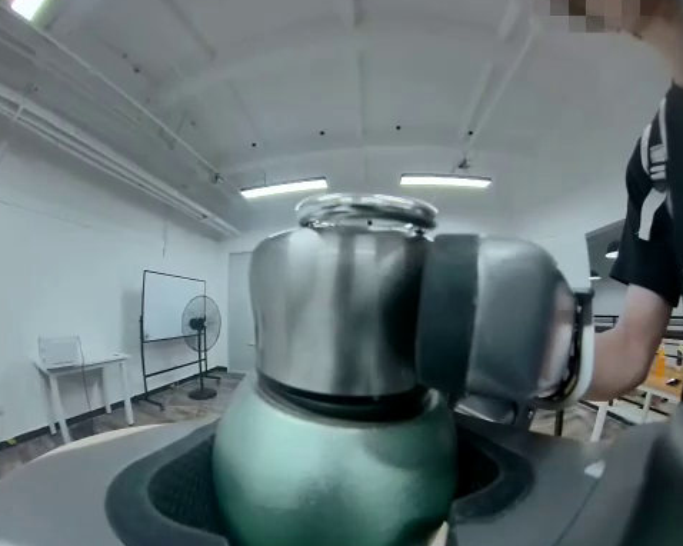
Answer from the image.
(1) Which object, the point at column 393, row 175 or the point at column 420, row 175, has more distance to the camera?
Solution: the point at column 393, row 175
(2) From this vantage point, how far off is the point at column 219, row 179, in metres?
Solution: 2.42 m
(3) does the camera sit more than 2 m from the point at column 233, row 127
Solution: yes
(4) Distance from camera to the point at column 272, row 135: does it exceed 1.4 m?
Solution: yes
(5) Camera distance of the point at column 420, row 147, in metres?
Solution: 2.82 m
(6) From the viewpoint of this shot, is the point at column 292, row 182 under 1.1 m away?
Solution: no
